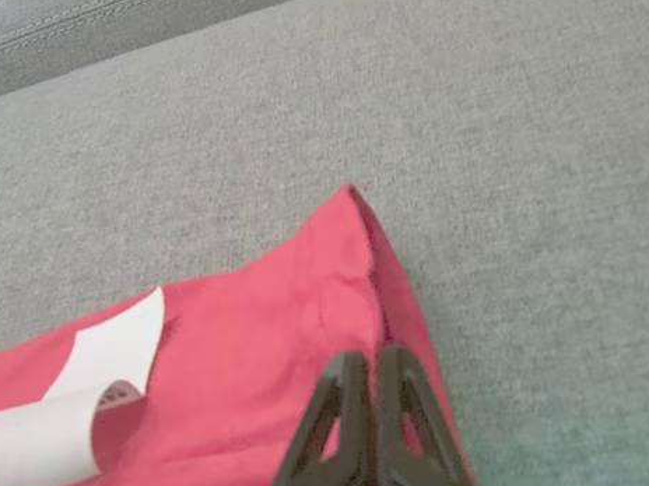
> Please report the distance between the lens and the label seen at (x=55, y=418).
approximately 11.9 cm
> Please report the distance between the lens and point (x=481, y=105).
approximately 19.3 cm
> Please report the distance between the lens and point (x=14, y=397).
approximately 14.4 cm
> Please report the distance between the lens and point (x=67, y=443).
approximately 11.6 cm
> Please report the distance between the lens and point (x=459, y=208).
approximately 16.9 cm
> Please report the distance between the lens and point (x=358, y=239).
approximately 13.3 cm
